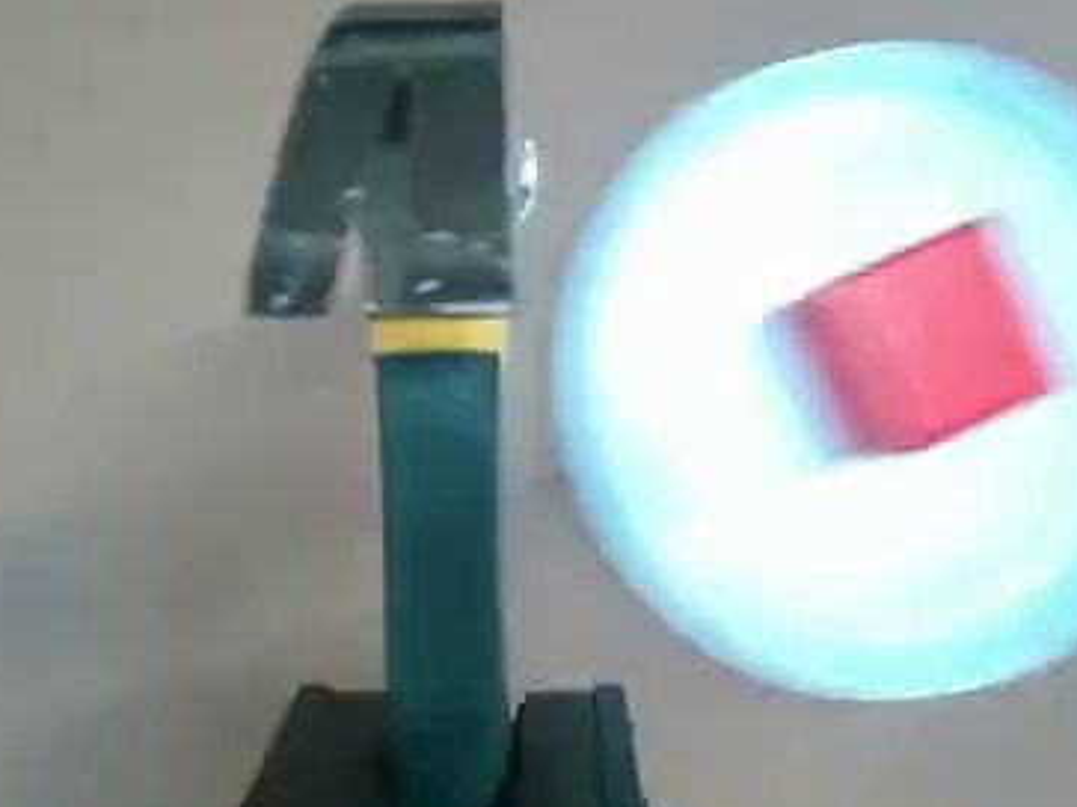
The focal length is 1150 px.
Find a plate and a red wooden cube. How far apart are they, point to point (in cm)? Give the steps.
Plate: at (683, 526), depth ~ 32.3 cm
Red wooden cube: at (924, 333), depth ~ 29.4 cm
Offset in the image plane ~ 7.8 cm
Depth offset = 32.3 - 29.4 = 2.9 cm
Straight-line distance = sqrt(offset in the image plane**2 + depth offset**2) = sqrt(7.8**2 + 2.9**2) = 8.3 cm
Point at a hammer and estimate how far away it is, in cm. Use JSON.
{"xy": [440, 491], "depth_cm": 11.6}
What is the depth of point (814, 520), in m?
0.332
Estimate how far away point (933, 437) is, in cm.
29.4
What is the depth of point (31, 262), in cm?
32.1
